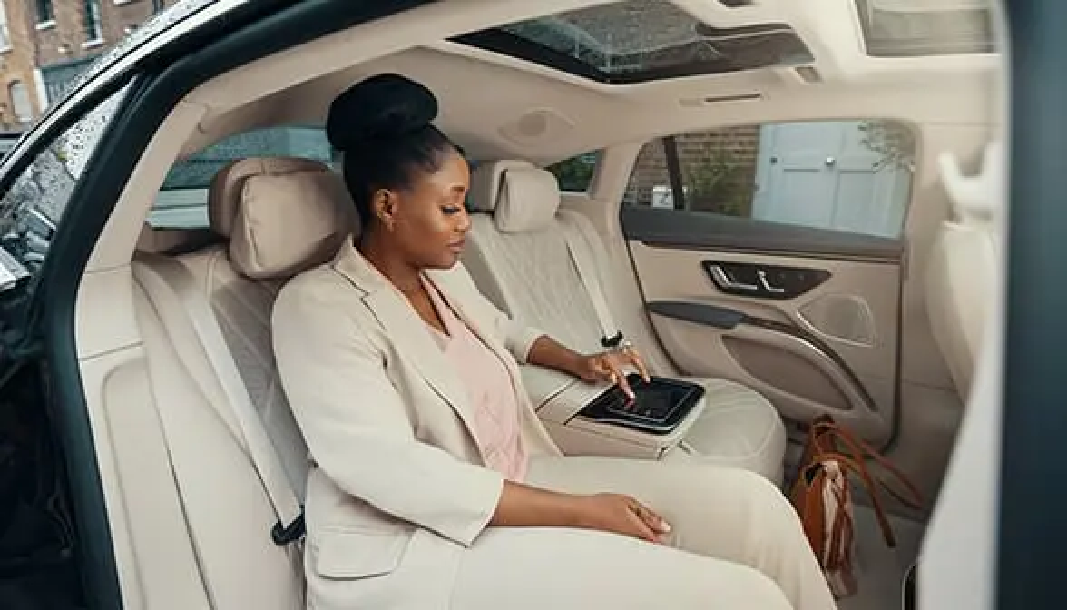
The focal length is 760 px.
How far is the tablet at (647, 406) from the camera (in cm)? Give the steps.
Opposite edges: (575, 415), (705, 389)
Real size ≈ 30.9 cm
Apparent size = sqrt((705 - 575)^2 + (415 - 389)^2) = 133 px
Depth = focal length * real size / apparent size = 760 * 30.9 / 133 = 176.6 cm
